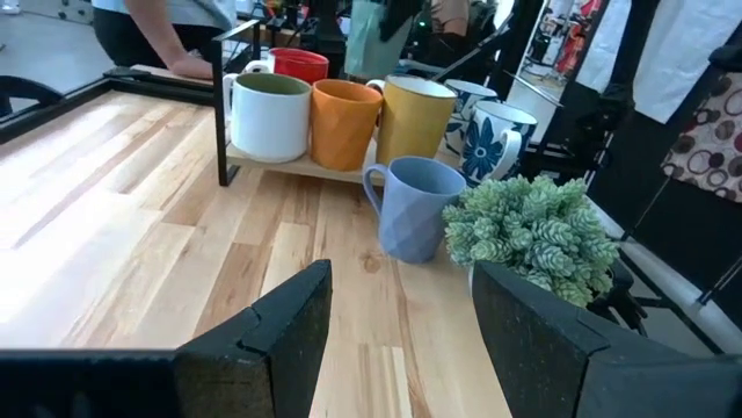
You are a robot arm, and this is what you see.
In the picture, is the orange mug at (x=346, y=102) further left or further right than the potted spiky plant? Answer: Left
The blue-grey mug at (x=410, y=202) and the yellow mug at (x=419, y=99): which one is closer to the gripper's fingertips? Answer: The blue-grey mug
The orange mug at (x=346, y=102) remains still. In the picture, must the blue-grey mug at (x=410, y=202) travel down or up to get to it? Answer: Up
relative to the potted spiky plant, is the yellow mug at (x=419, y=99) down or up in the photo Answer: Up
